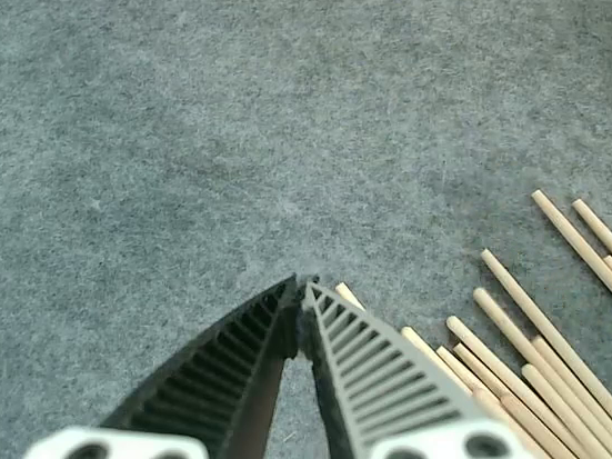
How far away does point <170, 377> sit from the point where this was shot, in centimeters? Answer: 9.0 centimeters.
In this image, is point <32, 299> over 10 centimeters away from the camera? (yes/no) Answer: Yes.
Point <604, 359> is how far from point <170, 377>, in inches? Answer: 7.3 inches.
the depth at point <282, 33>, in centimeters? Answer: 25.7 centimeters.
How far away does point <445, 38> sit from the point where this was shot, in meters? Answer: 0.254 meters.
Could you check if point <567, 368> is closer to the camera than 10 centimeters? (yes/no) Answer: No.
